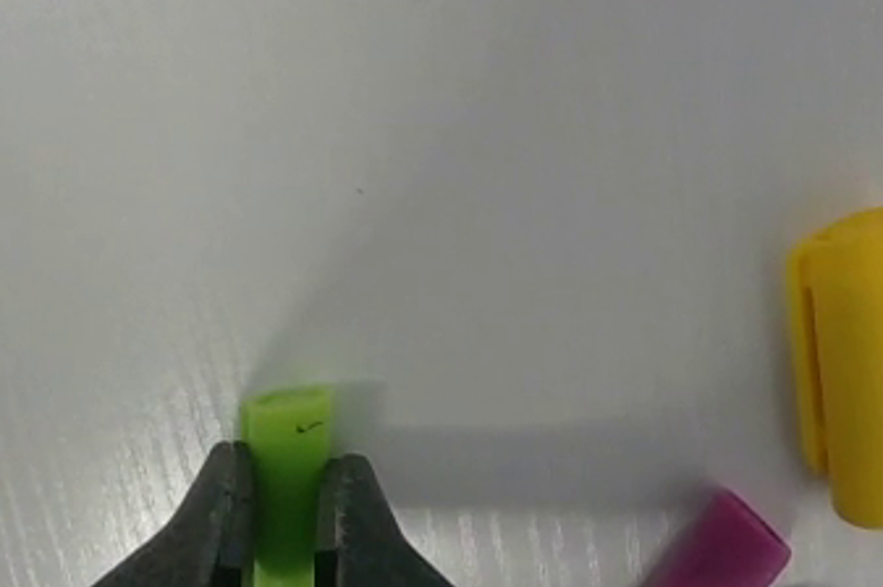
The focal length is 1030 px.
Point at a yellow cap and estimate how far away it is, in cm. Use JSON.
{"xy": [871, 362], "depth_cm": 12.8}
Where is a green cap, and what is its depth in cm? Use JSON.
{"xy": [284, 428], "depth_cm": 14.2}
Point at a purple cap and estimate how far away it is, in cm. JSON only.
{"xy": [708, 564], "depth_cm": 14.0}
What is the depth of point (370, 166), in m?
0.135
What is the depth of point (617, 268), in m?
0.135
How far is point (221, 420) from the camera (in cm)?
15.0
